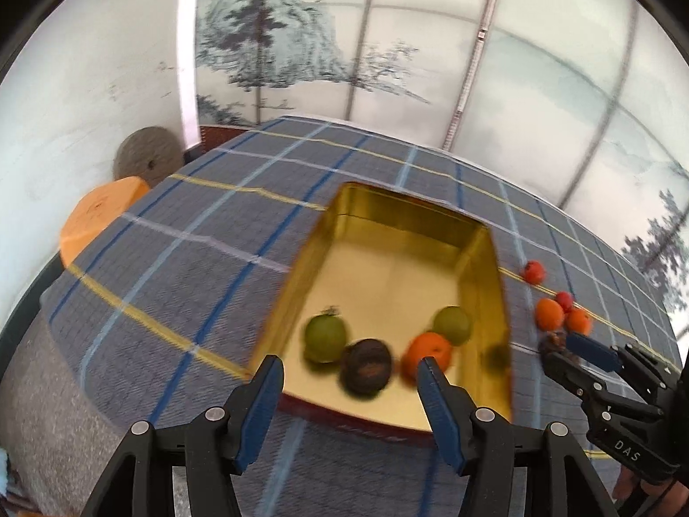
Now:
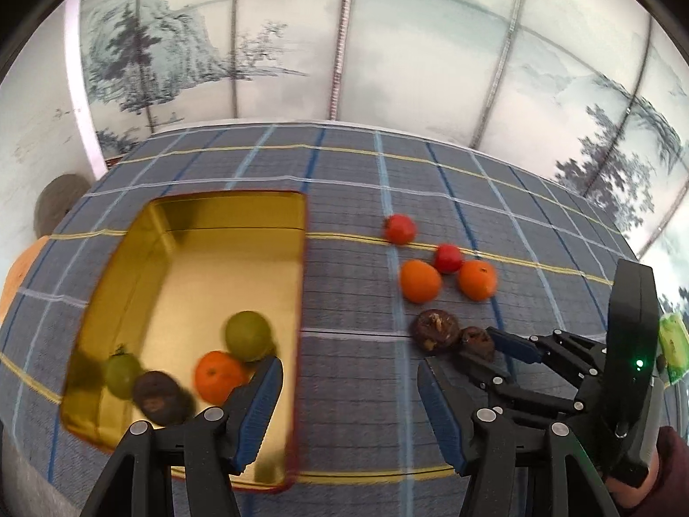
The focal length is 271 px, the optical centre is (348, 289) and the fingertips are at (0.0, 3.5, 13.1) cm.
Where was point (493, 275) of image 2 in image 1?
[590, 322]
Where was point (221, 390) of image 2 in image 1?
[444, 365]
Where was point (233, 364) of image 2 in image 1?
[448, 346]
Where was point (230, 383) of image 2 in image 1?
[446, 360]
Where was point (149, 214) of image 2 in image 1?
[341, 193]
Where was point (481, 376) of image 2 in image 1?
[578, 382]
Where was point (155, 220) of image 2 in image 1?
[341, 201]
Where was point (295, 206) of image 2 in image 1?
[472, 232]
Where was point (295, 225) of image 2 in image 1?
[464, 246]
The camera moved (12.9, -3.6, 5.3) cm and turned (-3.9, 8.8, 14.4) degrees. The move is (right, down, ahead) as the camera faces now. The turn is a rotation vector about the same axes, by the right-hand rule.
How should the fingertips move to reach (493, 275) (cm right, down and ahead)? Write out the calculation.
In image 1: (590, 322)
Lens distortion: too large to triangulate
Depth by eye: about 23.3 cm
Right of the camera: about 14.0 cm
Down from the camera: about -1.4 cm
Offset = (right, down, depth) - fingertips = (14.0, -1.4, 23.3) - (0.0, 3.5, 13.1) = (14.0, -4.9, 10.2) cm
Would closing now pinch that exact spot? no
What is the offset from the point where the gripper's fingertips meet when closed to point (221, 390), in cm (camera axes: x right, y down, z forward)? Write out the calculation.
In image 1: (444, 365)
Lens distortion: too large to triangulate
Depth by eye: about 15.0 cm
Right of the camera: about -8.0 cm
Down from the camera: about 6.3 cm
Offset = (right, down, depth) - fingertips = (-8.0, 6.3, 15.0) - (0.0, 3.5, 13.1) = (-8.0, 2.8, 1.9) cm
Would closing now pinch that exact spot? no
